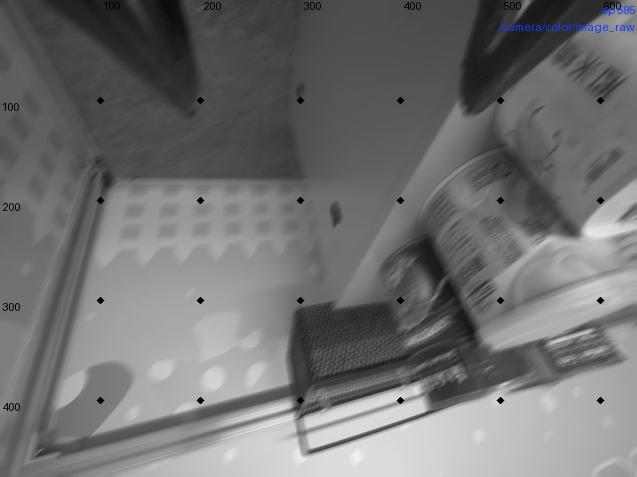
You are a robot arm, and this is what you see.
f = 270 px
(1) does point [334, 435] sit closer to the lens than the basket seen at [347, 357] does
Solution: no
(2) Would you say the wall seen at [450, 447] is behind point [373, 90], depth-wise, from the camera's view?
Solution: yes
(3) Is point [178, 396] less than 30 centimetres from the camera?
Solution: no
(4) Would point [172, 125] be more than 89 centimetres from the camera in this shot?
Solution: no
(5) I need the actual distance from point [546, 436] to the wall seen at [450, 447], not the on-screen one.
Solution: Estimated: 20.4 centimetres.
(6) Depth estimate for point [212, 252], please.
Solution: That's 52.6 centimetres.
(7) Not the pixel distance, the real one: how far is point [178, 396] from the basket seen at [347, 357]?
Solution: Close to 27.2 centimetres.
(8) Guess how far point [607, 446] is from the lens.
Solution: The depth is 46.5 centimetres.
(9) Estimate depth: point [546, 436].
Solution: Around 45.7 centimetres.
